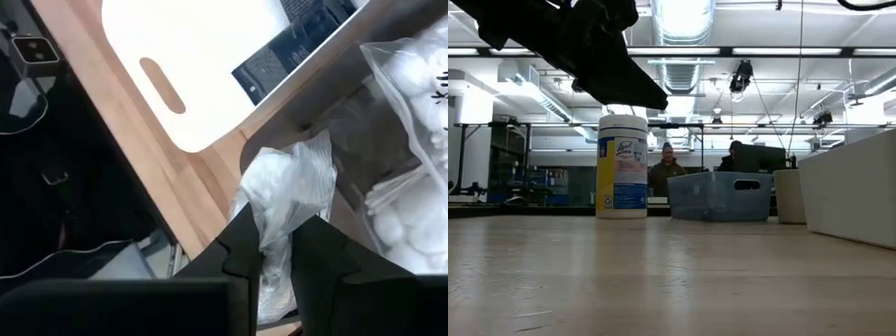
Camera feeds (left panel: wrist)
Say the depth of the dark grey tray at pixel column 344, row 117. 21.3 centimetres
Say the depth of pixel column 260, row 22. 24.0 centimetres
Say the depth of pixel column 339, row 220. 22.8 centimetres
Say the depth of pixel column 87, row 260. 80.0 centimetres
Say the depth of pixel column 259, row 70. 23.7 centimetres
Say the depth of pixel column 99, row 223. 78.1 centimetres
